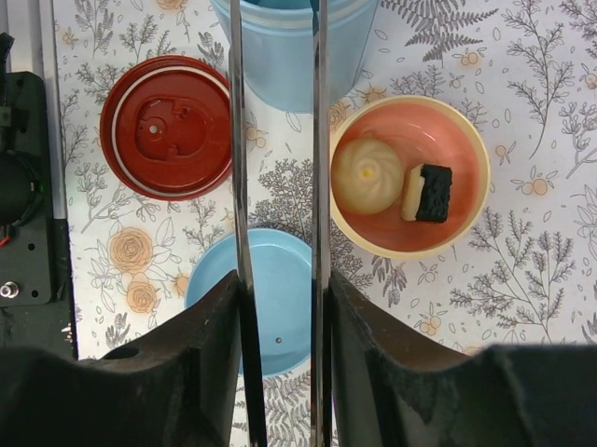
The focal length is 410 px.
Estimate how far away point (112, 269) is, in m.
0.346
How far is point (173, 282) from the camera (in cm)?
34.2
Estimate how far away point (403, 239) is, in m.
0.302
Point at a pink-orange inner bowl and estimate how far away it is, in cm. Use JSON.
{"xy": [423, 135], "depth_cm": 31.5}
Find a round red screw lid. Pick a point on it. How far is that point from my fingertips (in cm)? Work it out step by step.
Where the fingertips would meet: pixel (284, 277), depth ≈ 14.9 cm
Round red screw lid: pixel (165, 112), depth ≈ 33.8 cm
Ahead = object depth - fingertip depth = 33.8 - 14.9 = 18.9 cm
Right of the fingertips ≈ -10.1 cm
Down from the fingertips ≈ -11.6 cm
Straight-line distance = sqrt(ahead^2 + right^2 + down^2) = sqrt(18.9^2 + (-10.1)^2 + (-11.6)^2) = 24.4 cm
